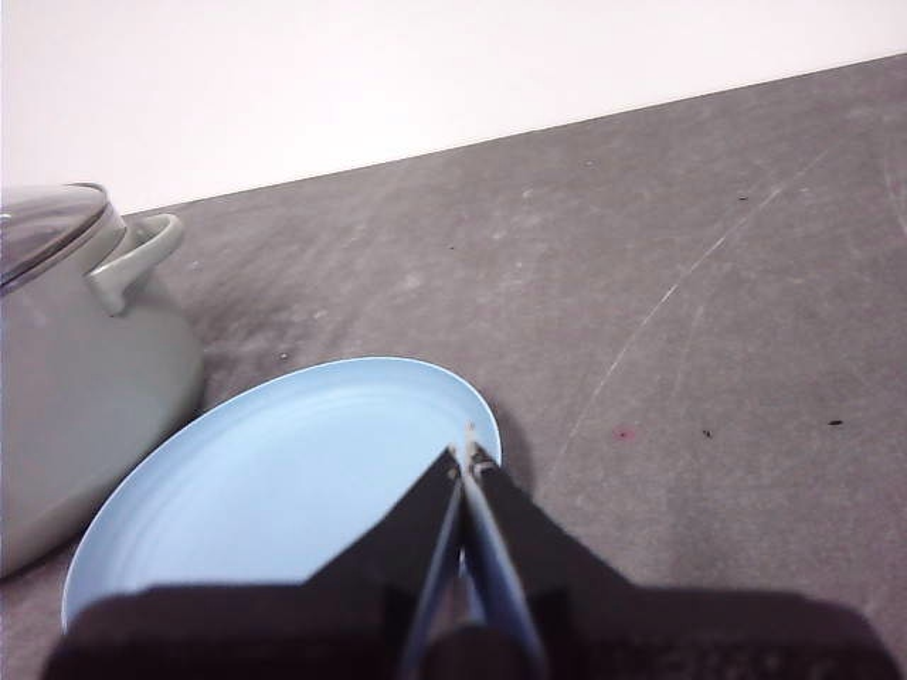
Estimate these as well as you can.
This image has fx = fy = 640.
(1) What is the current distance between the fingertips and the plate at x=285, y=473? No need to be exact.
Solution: Around 22 cm to the plate at x=285, y=473.
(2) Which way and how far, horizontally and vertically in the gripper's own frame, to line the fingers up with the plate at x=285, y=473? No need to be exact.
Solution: Shift 9 cm left and 11 cm down.
